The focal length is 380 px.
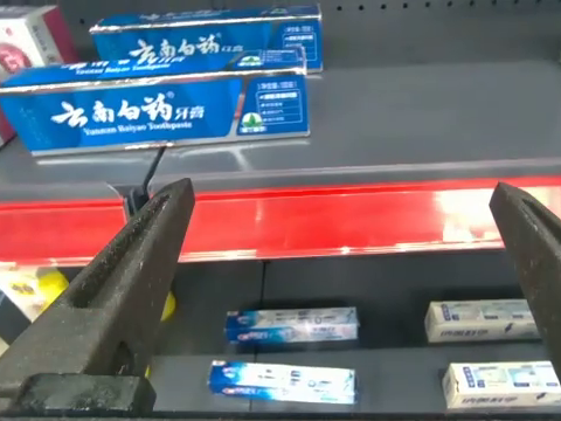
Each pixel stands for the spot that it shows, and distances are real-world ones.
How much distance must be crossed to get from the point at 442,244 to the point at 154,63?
0.205m

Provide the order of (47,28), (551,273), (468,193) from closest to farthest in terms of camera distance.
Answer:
1. (551,273)
2. (468,193)
3. (47,28)

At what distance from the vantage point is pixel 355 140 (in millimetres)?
232

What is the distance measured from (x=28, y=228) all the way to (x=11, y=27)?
0.157 meters

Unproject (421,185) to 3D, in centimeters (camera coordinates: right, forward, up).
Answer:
(7.8, 20.6, 1.4)

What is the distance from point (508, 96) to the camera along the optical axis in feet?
0.859

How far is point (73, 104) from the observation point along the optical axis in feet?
0.776

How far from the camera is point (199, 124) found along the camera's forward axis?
0.787 ft

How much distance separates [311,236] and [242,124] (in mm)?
82

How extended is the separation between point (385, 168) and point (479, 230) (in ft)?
0.210

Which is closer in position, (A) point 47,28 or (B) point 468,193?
(B) point 468,193

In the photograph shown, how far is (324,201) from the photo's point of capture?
21.0cm

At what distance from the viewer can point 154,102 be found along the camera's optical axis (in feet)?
0.766

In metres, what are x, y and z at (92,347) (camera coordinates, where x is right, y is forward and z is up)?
(-0.034, 0.073, -0.025)

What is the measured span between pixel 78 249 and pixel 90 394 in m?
0.185

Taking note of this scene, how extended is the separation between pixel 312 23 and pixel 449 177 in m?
0.172

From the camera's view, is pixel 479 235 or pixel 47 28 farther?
pixel 47 28

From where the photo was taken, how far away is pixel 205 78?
22.5 cm

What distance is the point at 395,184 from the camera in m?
0.208

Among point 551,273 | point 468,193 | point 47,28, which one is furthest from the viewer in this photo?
point 47,28

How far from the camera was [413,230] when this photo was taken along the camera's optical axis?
20.9 cm

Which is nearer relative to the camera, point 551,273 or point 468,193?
point 551,273

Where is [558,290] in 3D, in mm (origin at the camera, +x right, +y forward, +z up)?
(67, 86, -19)
